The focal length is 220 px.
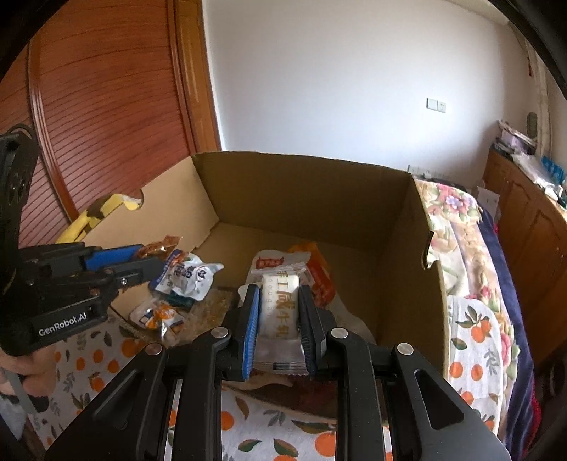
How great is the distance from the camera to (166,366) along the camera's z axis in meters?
0.061

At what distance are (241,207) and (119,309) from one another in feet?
0.736

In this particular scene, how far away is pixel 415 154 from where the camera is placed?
1446 millimetres

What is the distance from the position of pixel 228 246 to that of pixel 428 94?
1.797 meters

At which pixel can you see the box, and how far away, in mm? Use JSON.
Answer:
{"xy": [301, 191], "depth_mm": 268}

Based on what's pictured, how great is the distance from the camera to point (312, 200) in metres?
0.269

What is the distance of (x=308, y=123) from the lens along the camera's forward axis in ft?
5.423

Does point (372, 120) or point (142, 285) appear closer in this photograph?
point (142, 285)

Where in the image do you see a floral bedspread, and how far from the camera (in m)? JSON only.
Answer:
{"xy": [458, 227], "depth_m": 0.678}

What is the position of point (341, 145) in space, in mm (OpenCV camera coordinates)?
(531, -746, 1674)

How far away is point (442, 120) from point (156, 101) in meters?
1.895

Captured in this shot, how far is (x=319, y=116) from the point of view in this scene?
5.176 feet

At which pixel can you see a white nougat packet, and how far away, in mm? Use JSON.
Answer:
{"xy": [280, 312], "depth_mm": 106}

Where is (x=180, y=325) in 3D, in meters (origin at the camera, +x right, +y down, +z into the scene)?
(-0.106, 0.099, 0.206)

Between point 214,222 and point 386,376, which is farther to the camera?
point 214,222

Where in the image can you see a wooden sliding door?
(88, 125)

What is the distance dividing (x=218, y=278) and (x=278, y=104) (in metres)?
1.786

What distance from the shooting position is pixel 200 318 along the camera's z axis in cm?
21.0

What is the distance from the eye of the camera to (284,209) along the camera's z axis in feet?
0.968

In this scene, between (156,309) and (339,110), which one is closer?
(156,309)

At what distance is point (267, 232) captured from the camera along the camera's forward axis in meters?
0.332
